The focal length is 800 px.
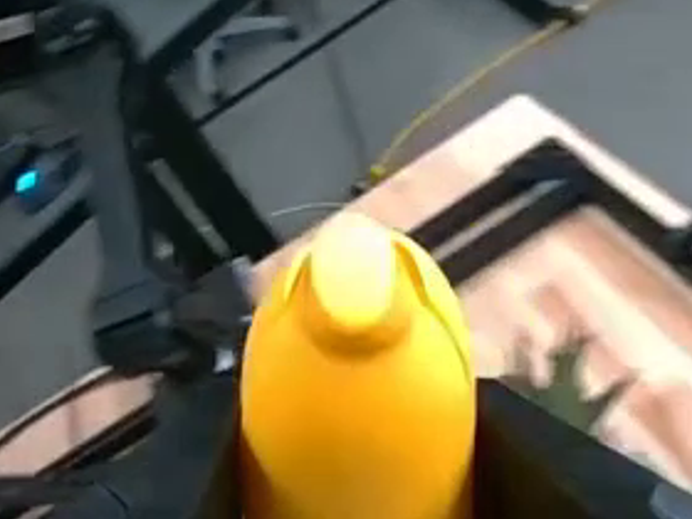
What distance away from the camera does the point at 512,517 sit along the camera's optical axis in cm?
8.7

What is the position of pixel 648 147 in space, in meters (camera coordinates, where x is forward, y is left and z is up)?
(1.981, -0.719, 0.268)

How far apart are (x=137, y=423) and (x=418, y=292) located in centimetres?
71.2

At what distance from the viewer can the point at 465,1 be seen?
2827mm

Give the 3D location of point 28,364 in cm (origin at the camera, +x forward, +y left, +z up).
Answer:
(228.5, 93.6, -30.9)

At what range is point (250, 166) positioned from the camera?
2697mm

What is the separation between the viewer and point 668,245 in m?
0.634

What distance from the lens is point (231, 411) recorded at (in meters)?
0.093

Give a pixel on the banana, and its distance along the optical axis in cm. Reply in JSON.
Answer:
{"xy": [352, 453], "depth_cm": 8.5}

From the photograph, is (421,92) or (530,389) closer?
(530,389)

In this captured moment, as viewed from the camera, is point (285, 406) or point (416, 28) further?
point (416, 28)

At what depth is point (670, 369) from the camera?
57.5cm

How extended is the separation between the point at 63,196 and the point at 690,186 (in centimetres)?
138.0

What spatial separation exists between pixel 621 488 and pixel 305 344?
0.111 feet

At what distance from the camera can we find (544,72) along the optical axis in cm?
236.6

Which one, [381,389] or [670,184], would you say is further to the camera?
[670,184]

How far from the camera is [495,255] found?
0.718 m

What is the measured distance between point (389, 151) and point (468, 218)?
65.98 inches
